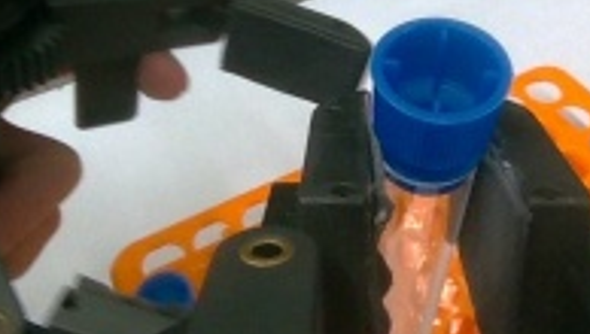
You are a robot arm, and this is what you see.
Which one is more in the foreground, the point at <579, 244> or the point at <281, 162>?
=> The point at <579, 244>.
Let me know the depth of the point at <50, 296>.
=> 13.3 inches, roughly.
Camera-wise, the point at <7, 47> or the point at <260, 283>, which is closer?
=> The point at <260, 283>.
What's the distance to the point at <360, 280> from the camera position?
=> I'd estimate 3.1 inches.
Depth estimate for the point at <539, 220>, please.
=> Roughly 2.8 inches.
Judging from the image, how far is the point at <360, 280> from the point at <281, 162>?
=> roughly 11.8 inches
